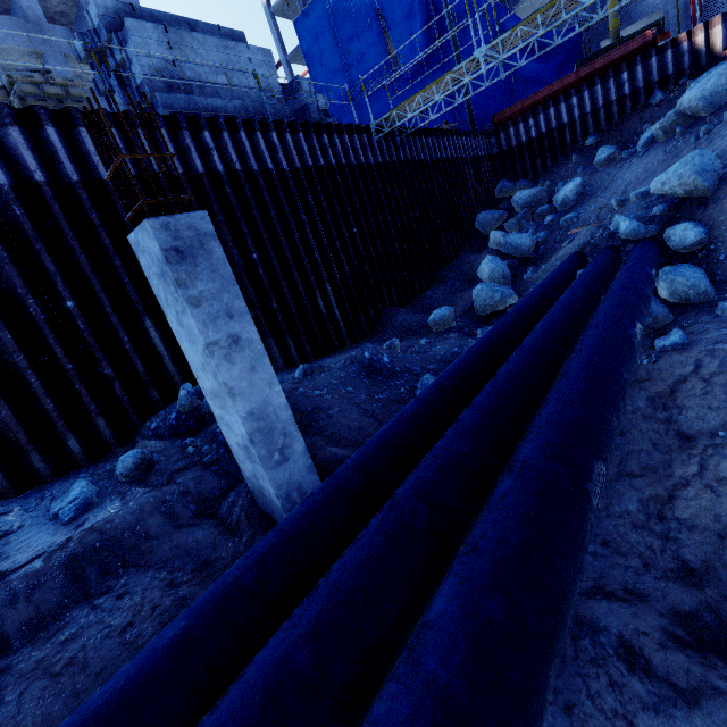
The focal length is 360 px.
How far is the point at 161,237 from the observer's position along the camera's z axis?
3.40m

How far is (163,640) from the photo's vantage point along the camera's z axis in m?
2.38

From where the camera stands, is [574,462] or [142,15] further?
[142,15]

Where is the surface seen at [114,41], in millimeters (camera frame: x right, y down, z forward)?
(-5766, -7447, 8406)

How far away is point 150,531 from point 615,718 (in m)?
4.96

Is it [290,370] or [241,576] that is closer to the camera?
[241,576]

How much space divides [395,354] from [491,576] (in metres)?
6.89

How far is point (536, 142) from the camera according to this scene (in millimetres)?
19109

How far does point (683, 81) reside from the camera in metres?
15.0

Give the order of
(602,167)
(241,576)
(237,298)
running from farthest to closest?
(602,167)
(237,298)
(241,576)

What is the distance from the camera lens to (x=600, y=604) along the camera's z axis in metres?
3.54

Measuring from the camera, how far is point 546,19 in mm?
9562

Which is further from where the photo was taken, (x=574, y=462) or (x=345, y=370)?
(x=345, y=370)

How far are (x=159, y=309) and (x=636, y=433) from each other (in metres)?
8.79

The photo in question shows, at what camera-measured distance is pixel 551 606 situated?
197 cm

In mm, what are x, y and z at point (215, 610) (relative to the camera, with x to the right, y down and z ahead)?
(-1017, 1695, 2494)

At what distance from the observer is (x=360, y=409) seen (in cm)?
664

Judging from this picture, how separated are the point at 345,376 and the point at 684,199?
9992 millimetres

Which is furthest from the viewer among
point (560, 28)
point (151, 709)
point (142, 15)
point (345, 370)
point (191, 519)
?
point (560, 28)

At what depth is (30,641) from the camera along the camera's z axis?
11.7 ft

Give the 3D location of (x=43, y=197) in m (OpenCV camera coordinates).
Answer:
(-5.48, -2.85, 6.23)

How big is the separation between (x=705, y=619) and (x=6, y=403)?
940cm

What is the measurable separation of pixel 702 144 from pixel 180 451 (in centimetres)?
1617
